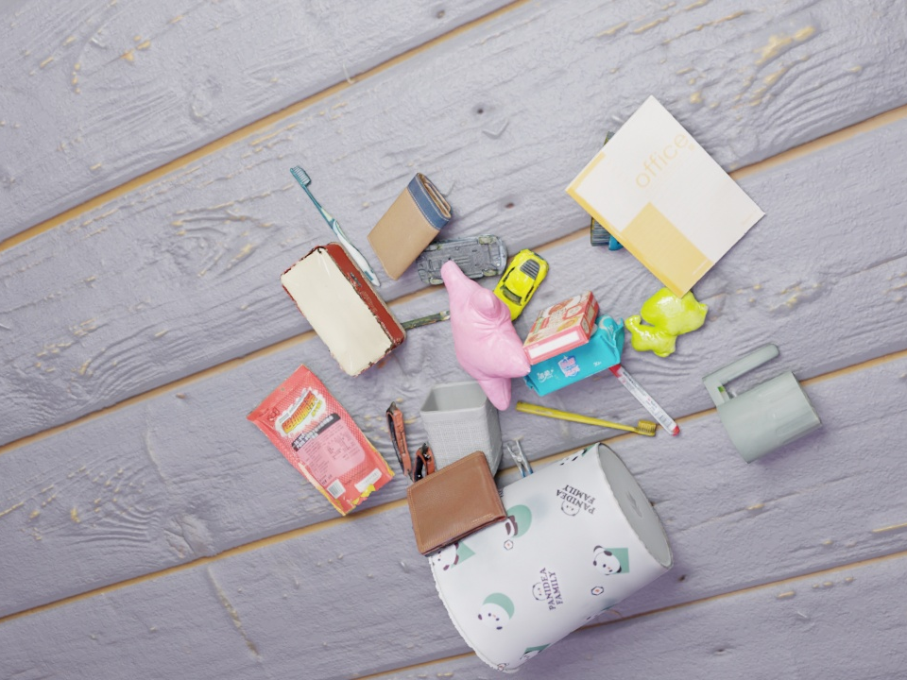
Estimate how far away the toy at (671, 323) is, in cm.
109.9
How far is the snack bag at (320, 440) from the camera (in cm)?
123.9
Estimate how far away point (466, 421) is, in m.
1.130
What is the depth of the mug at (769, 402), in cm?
109.3
